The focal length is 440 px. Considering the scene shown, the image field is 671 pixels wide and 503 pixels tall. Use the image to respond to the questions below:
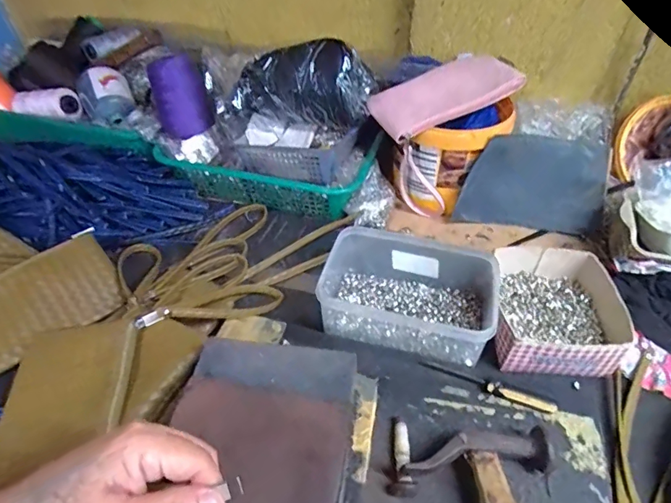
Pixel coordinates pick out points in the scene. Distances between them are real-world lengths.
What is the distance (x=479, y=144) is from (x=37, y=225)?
0.641 m

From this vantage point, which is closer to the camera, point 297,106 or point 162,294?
point 162,294

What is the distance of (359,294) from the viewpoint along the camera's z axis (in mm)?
563

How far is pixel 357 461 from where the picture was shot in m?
0.373

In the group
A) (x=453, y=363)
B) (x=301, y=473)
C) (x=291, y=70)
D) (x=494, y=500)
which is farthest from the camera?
(x=291, y=70)

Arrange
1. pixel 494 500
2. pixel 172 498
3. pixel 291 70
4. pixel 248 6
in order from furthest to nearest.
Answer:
pixel 248 6 → pixel 291 70 → pixel 494 500 → pixel 172 498

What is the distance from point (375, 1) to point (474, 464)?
2.325 feet

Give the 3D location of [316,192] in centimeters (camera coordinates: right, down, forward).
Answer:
(-2.9, -8.8, 66.0)

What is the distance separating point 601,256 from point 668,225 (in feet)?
0.304

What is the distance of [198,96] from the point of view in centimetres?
69.7

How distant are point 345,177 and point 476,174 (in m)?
0.193

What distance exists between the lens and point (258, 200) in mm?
710

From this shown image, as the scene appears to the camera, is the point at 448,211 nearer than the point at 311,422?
No

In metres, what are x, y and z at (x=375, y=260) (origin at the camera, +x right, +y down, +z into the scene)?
(0.055, 0.012, 0.606)

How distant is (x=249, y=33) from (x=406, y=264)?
25.33 inches

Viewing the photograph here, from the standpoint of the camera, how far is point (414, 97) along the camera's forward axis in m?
0.636

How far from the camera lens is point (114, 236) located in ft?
2.138

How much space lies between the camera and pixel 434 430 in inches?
16.81

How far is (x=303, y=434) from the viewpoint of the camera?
0.335 m

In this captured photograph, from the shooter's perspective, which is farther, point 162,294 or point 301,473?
point 162,294

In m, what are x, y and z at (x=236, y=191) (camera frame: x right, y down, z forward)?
(-0.160, -0.098, 0.720)

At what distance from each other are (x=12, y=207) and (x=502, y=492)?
727 millimetres

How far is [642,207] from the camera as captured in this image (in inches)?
23.56
